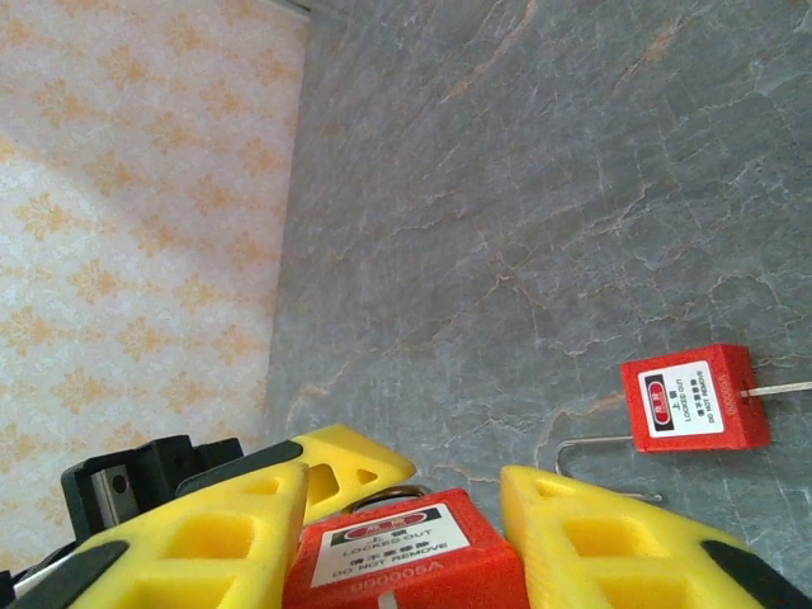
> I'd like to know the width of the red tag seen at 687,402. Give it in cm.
Approximately 4.4 cm.
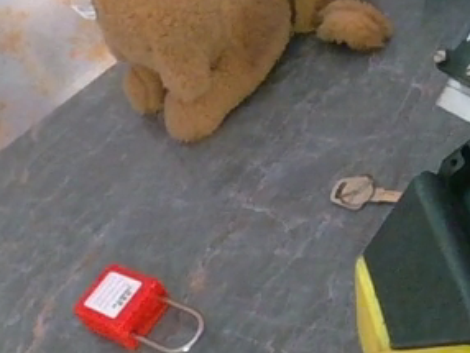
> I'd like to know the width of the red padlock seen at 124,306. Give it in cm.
Approximately 4.1 cm.
